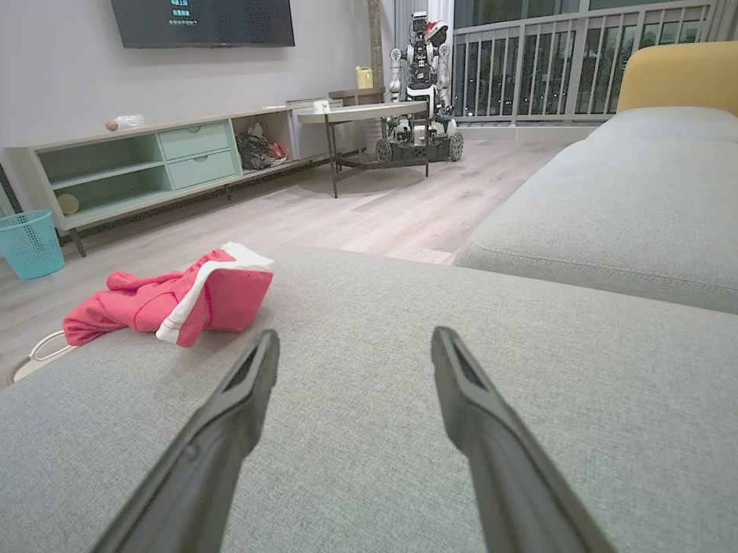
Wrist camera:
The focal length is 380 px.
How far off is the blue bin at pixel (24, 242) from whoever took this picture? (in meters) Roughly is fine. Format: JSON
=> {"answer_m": 1.5}
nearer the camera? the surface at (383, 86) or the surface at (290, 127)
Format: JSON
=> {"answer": "surface at (290, 127)"}
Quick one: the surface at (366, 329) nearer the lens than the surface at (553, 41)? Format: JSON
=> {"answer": true}
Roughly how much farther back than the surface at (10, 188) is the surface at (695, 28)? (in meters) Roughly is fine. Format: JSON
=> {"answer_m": 1.2}
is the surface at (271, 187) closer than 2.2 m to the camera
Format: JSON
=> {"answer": false}
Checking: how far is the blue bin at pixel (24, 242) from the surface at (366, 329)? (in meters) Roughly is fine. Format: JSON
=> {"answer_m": 1.9}
